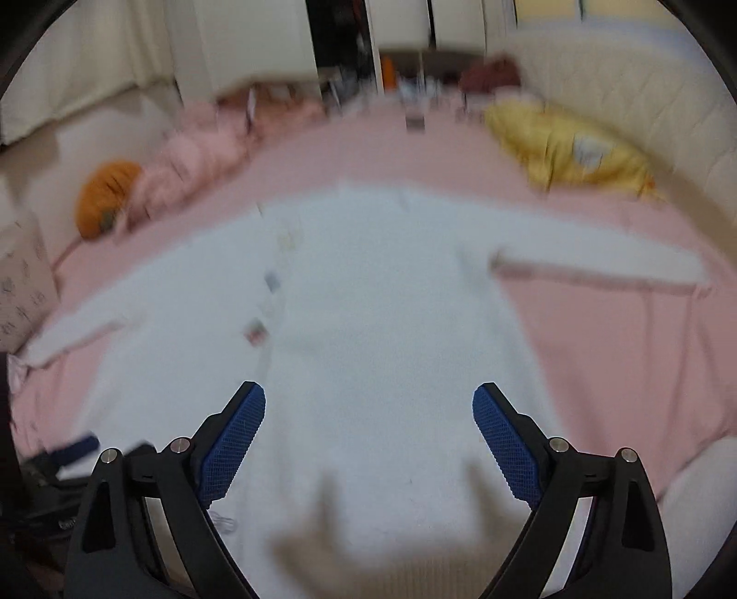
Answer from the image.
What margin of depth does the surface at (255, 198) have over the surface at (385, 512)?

Approximately 38.3 centimetres.

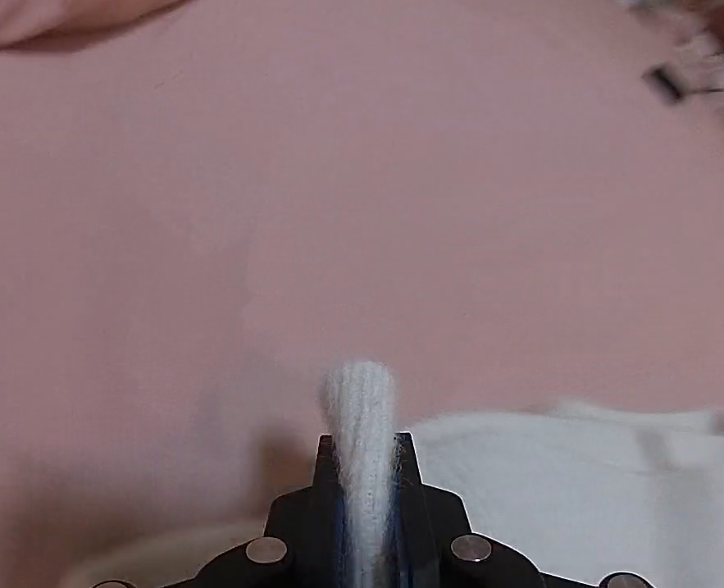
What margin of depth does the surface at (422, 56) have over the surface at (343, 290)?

Approximately 14.5 centimetres.

